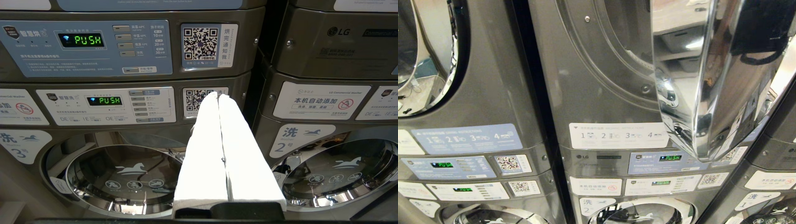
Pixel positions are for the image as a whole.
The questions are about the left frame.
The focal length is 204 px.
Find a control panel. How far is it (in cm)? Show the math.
Pixel: (106, 104)
Edge pixels: (47, 108), (174, 105)
Size in the image = sqrt((174 - 47)^2 + (108 - 105)^2) = 127 px
Real size: about 28.2 cm
Depth = focal length * real size / size in the image = 204 * 28.2 / 127 = 45.3 cm
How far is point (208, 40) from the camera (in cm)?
36.9
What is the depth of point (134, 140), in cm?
54.7
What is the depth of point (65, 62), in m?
0.370
